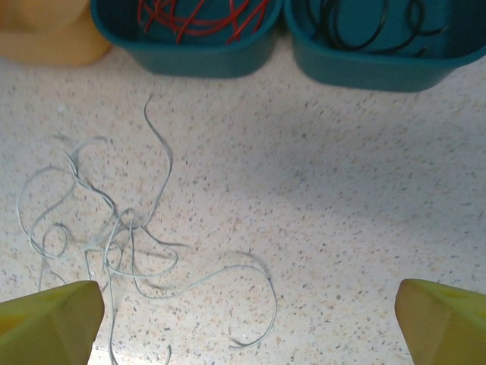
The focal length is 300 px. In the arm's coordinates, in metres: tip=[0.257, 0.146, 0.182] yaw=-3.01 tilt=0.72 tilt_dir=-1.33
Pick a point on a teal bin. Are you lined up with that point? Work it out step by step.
Teal bin: at (459, 46)
Spot straight below the gripper: (267, 274)
Offset right in the picture: about 0.171 m
Offset up in the picture: about 0.186 m
Picture right, in the arm's axes = (cos(yaw), sin(yaw)) = (cos(-3.01), sin(-3.01)) = (-0.991, -0.131)
Picture up, in the arm's axes = (-sin(yaw), cos(yaw)) = (0.131, -0.991)
Move = offset right * picture right + offset up * picture up = 0.171 * (-0.991, -0.131) + 0.186 * (0.131, -0.991) = (-0.145, -0.207) m
New position = tip + move = (0.257, 0.146) + (-0.145, -0.207) = (0.112, -0.061) m
Length of the move = sqrt((-0.145)^2 + (-0.207)^2) = 0.253 m
Lined up (within 0.02 m)? 0.253 >= 0.02, so no
